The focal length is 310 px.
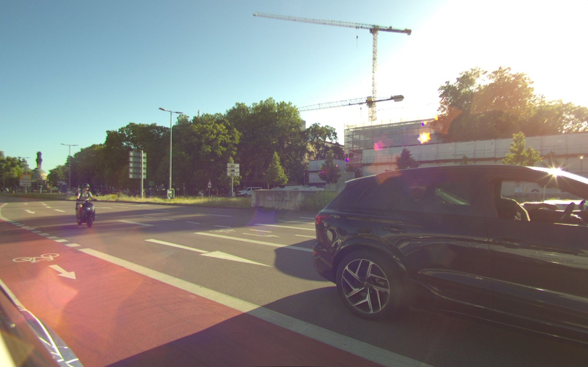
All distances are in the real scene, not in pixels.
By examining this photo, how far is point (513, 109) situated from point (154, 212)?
5201 cm

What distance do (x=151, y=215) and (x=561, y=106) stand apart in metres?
70.4

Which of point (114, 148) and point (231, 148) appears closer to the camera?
point (231, 148)

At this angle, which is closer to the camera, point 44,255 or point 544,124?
point 44,255

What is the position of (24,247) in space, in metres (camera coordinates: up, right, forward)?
(-1.64, -6.90, 7.96)

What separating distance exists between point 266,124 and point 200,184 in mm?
25195

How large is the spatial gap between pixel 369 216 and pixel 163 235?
26.9 feet

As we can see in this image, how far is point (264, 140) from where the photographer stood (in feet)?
242

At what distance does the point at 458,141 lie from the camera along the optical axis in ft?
175

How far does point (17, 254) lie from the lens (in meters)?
7.07

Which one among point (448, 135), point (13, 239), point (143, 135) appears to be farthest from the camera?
point (143, 135)

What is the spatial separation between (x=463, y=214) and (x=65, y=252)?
829 cm

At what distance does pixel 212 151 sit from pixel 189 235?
53.6 m

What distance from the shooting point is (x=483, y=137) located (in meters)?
50.5

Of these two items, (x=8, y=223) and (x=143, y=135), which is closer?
(x=8, y=223)

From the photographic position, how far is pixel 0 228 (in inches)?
474

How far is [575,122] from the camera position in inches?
1993

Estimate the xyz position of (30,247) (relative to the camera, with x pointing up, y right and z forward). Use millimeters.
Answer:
(-1635, -6684, 7888)

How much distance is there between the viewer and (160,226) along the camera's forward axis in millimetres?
11846

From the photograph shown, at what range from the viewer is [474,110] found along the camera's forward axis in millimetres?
50298

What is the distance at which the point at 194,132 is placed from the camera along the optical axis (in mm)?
61542

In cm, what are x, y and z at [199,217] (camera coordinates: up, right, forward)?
(-169, -439, 1491)

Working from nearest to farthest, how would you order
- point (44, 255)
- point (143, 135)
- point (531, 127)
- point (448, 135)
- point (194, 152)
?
point (44, 255), point (531, 127), point (448, 135), point (194, 152), point (143, 135)
